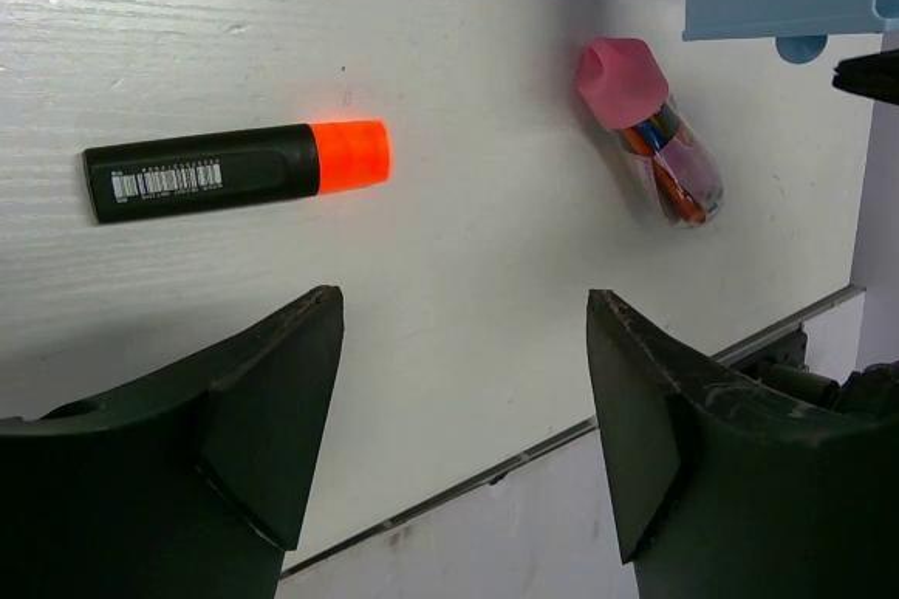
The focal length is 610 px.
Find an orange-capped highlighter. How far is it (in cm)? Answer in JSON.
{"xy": [273, 164], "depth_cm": 21.6}
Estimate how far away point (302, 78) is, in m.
0.23
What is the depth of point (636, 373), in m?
0.10
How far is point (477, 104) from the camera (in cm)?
29.3
